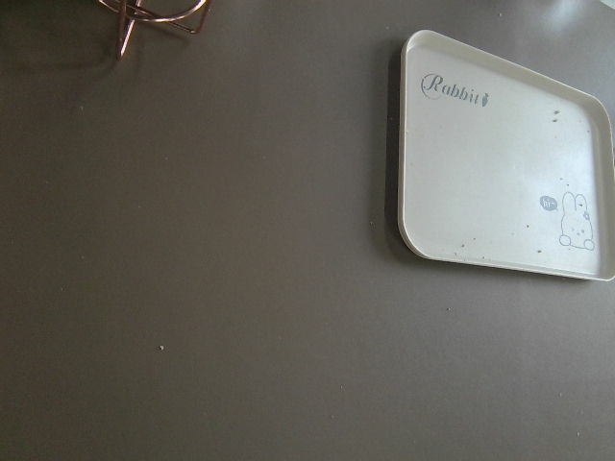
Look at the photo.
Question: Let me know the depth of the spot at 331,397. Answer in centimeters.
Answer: I'd estimate 34.3 centimeters.

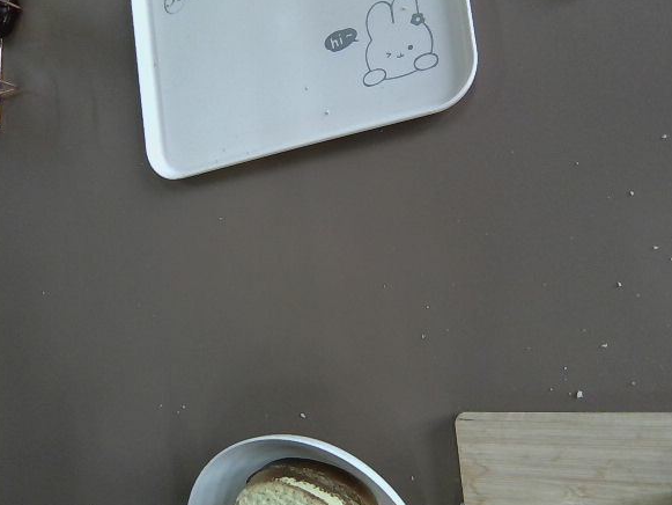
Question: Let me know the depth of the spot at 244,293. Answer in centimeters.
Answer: I'd estimate 46.5 centimeters.

